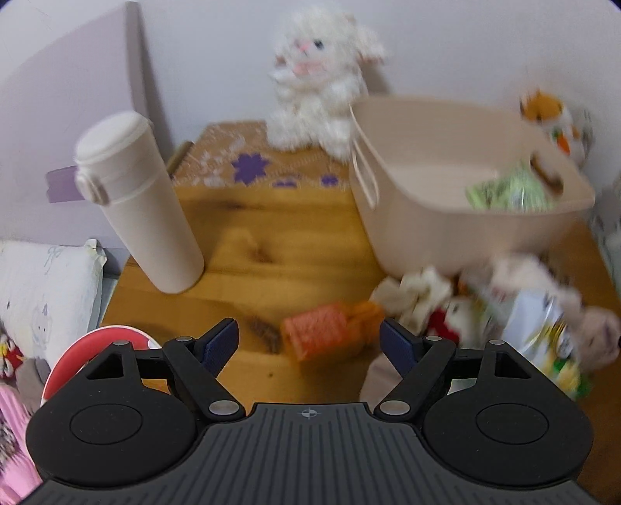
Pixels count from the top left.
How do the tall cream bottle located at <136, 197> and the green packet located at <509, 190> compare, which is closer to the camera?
It's the tall cream bottle.
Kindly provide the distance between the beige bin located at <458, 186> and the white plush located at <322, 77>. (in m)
Roughly 0.249 m.
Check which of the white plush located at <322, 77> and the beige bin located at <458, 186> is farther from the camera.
The beige bin is the farther one.
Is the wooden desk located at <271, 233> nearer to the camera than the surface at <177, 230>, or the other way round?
I'd say the surface at <177, 230>.
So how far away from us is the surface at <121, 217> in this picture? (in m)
Depth: 0.183 m.
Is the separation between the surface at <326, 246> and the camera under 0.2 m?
No
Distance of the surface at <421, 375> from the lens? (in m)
Roughly 0.073 m.
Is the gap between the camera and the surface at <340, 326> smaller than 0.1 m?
No
